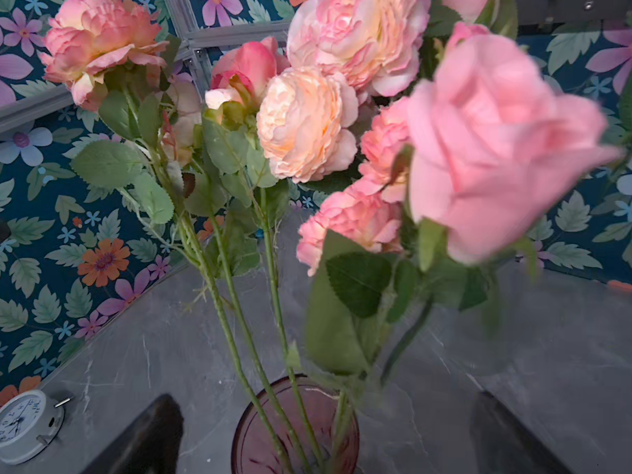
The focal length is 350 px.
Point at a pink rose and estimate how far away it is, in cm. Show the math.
Position in the image: (504, 139)
Endpoints: (435, 74), (544, 210)
Apparent size = sqrt((544 - 435)^2 + (210 - 74)^2) = 174 px
Physical size ≈ 4.8 cm
Depth = focal length * physical size / apparent size = 350 * 4.8 / 174 = 9.7 cm
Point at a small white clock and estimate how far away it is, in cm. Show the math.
Position in the image: (23, 427)
Endpoints: (3, 406), (45, 446)
Apparent size = sqrt((45 - 3)^2 + (446 - 406)^2) = 58 px
Physical size ≈ 9.3 cm
Depth = focal length * physical size / apparent size = 350 * 9.3 / 58 = 56.1 cm
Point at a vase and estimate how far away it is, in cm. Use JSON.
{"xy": [258, 471], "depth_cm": 27.0}
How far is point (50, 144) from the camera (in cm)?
63.6
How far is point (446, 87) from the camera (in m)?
0.102
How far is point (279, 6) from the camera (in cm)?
63.4
